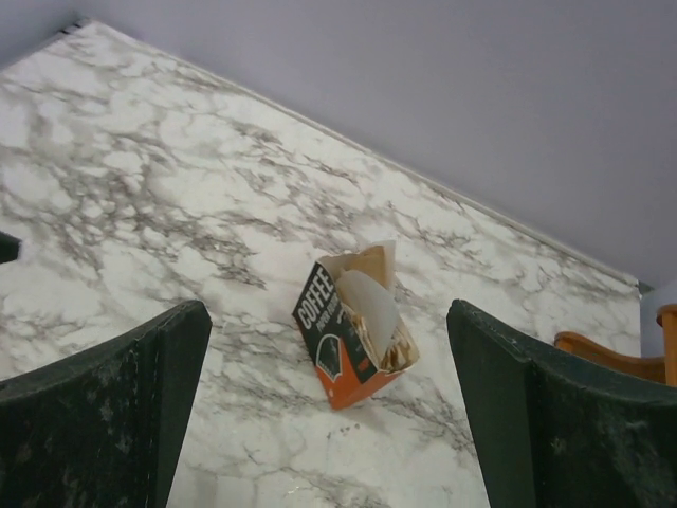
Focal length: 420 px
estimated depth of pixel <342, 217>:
653mm
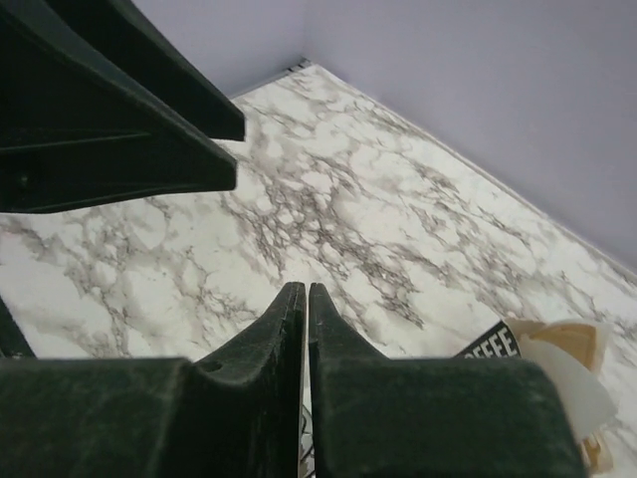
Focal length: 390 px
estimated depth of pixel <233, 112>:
182mm
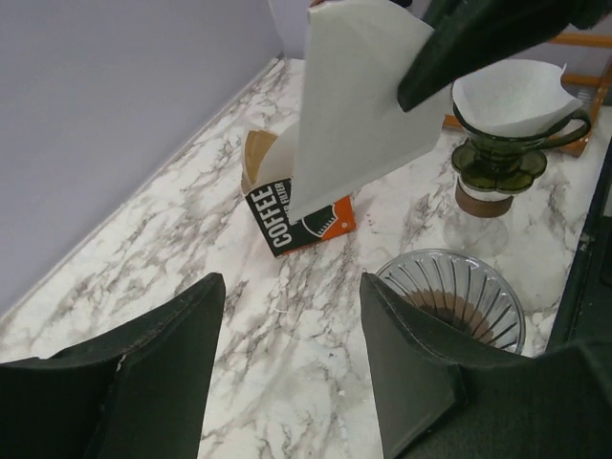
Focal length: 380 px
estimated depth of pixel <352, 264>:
537mm
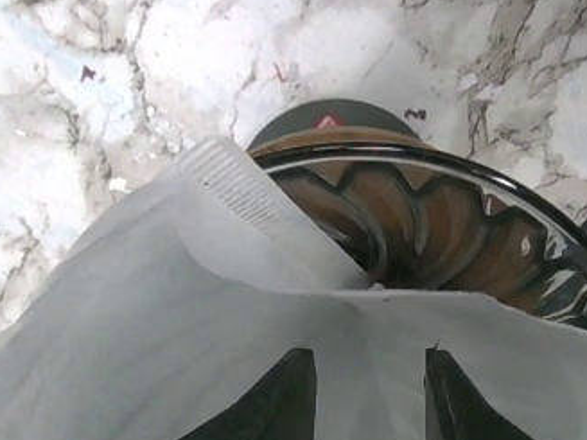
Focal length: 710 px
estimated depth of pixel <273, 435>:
100mm
